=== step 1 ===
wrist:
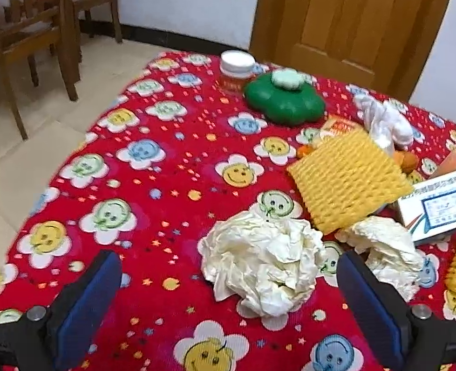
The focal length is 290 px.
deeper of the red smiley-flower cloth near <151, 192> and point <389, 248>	red smiley-flower cloth near <151, 192>
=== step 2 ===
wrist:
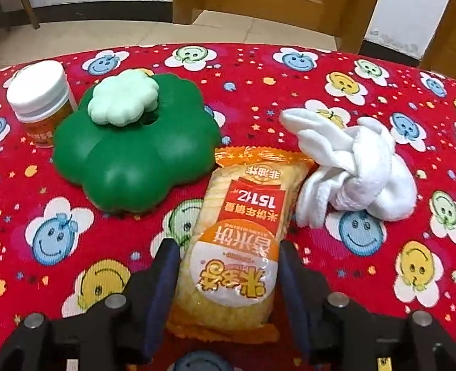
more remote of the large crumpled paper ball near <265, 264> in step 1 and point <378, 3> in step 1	point <378, 3> in step 1
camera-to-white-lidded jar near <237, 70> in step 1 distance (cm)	31.2
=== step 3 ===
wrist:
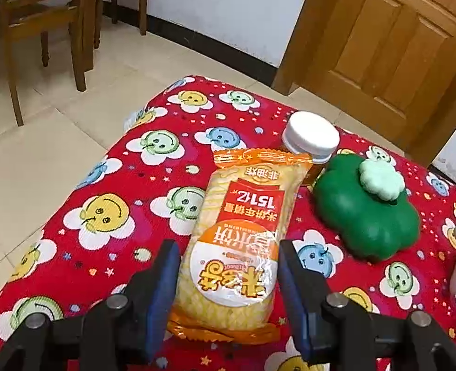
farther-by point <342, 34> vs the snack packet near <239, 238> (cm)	122.0
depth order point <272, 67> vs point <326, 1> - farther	point <272, 67>
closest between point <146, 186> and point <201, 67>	point <146, 186>
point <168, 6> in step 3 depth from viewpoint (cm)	155.2
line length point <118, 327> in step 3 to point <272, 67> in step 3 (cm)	158.8
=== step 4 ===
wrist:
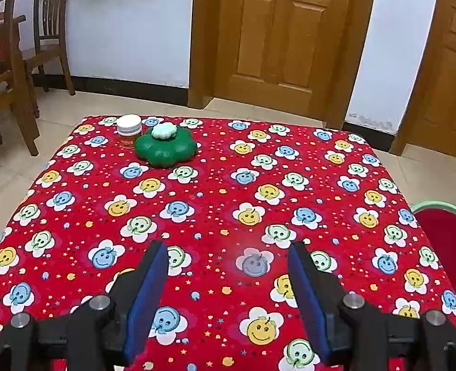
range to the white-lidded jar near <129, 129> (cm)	41.9
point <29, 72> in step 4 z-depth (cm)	140.9
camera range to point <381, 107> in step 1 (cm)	27.7
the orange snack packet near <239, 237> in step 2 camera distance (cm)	11.3
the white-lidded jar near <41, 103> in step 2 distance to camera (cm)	13.1
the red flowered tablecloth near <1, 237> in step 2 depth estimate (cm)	12.1
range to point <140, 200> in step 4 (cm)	35.2
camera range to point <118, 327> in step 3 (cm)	6.8
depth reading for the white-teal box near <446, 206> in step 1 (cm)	18.4
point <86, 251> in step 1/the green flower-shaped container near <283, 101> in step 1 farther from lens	green flower-shaped container near <283, 101> in step 1
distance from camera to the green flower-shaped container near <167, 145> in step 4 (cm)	41.2
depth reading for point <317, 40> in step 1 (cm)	152.7
